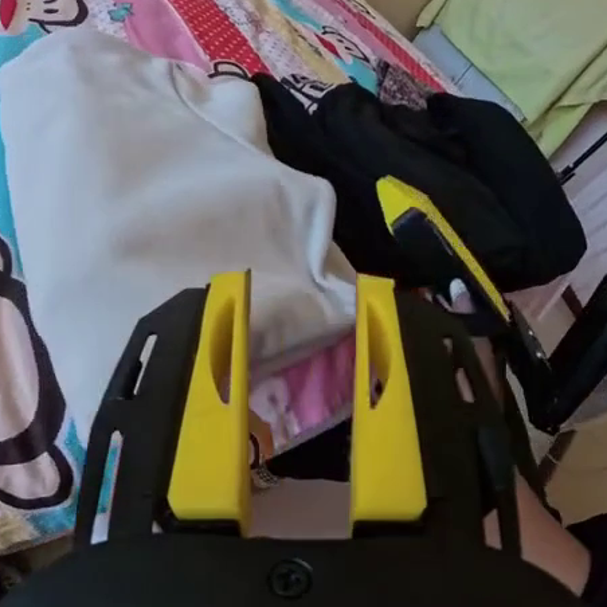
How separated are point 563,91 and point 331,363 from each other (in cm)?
217.3

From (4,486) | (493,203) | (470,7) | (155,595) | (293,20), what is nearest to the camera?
(155,595)

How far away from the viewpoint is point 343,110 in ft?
1.423

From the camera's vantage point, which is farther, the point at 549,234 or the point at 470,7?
the point at 470,7

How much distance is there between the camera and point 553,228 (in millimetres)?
557

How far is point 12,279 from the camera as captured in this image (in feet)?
0.786

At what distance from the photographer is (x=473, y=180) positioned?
489mm

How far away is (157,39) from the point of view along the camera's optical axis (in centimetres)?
50.9

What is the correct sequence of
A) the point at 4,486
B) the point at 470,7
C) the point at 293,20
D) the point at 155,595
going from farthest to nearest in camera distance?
the point at 470,7
the point at 293,20
the point at 4,486
the point at 155,595

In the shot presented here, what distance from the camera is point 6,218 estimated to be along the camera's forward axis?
10.18 inches

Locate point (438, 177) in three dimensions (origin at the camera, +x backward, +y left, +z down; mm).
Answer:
(-437, -168, -155)

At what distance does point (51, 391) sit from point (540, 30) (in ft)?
8.073

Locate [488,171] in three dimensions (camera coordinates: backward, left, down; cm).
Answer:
(-53.0, -29.0, -20.4)

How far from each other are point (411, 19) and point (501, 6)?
59.2 centimetres

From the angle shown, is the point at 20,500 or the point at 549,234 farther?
the point at 549,234

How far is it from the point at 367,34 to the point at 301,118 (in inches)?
32.66

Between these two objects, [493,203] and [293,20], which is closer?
[493,203]

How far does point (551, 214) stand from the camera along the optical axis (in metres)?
0.555

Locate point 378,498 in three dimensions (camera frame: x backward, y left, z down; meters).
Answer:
(-0.065, -0.014, 0.037)

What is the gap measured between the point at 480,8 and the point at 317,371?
2430 mm

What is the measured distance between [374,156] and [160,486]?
0.417 m

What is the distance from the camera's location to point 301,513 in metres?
0.875

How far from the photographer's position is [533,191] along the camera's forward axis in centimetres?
54.6
